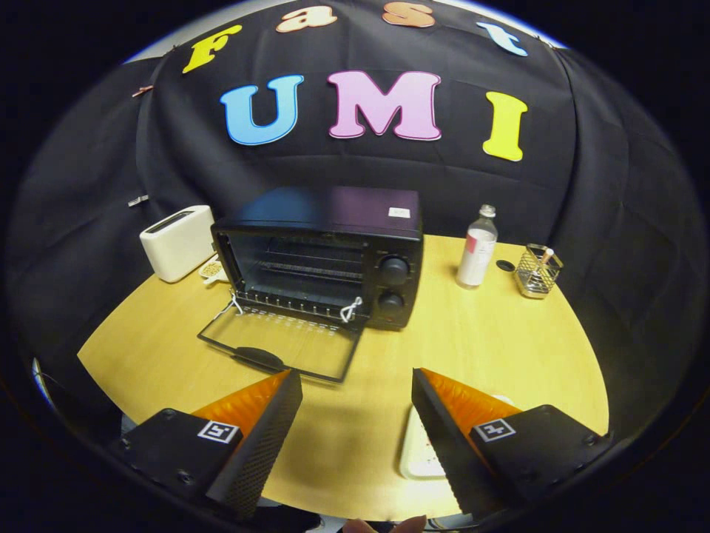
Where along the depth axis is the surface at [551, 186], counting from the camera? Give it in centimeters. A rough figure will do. 67 centimeters
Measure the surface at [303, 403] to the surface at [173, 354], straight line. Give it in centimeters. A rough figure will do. 29 centimeters
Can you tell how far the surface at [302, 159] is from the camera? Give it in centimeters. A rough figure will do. 76 centimeters
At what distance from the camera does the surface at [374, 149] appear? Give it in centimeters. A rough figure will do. 71 centimeters
